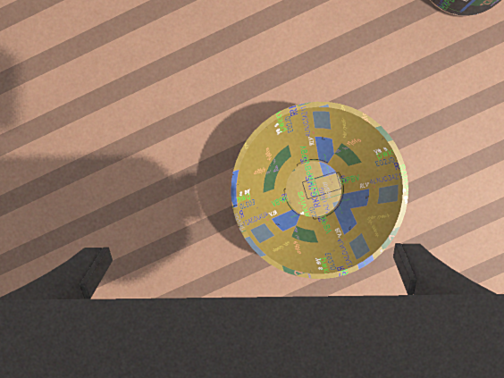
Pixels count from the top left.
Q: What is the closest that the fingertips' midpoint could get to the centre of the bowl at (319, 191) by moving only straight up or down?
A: 3 cm
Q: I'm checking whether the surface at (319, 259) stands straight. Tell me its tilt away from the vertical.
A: 32 degrees
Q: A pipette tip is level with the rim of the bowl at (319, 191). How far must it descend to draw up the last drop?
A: 5 cm
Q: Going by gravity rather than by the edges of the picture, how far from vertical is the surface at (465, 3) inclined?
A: 0 degrees
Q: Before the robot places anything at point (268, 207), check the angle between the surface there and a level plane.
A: 56 degrees
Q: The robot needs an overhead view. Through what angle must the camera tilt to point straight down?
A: 5 degrees
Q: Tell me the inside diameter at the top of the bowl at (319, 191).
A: 10 cm
